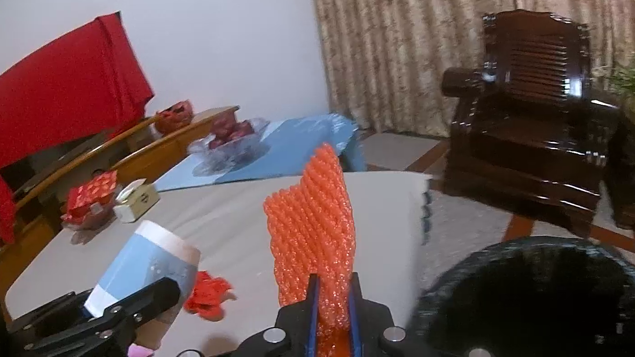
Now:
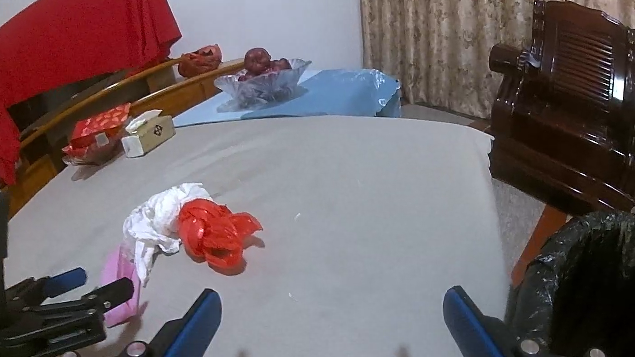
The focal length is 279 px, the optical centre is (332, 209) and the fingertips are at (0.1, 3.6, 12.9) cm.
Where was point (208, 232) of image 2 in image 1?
[195, 293]
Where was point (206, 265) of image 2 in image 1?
[197, 315]
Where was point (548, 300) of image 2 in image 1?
[426, 327]
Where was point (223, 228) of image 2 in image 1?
[205, 290]
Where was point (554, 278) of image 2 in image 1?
[436, 312]
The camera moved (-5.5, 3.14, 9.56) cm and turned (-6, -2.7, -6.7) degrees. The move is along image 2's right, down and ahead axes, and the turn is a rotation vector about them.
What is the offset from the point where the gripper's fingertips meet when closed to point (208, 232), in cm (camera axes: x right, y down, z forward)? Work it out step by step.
Same point in image 1: (195, 293)
Lens distortion: too large to triangulate
Depth ≈ 22.2 cm
Right of the camera ≈ -10.6 cm
Down from the camera ≈ 1.9 cm
Offset = (right, down, depth) - fingertips = (-10.6, 1.9, 22.2) - (0.1, 3.6, 12.9) = (-10.7, -1.7, 9.3) cm
Between the fingers? no
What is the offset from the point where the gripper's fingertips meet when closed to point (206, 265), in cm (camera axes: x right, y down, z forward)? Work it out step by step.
Same point in image 1: (197, 315)
Lens distortion: too large to triangulate
Depth ≈ 23.6 cm
Right of the camera ≈ -11.7 cm
Down from the camera ≈ 5.1 cm
Offset = (right, down, depth) - fingertips = (-11.7, 5.1, 23.6) - (0.1, 3.6, 12.9) = (-11.8, 1.5, 10.7) cm
Between the fingers? no
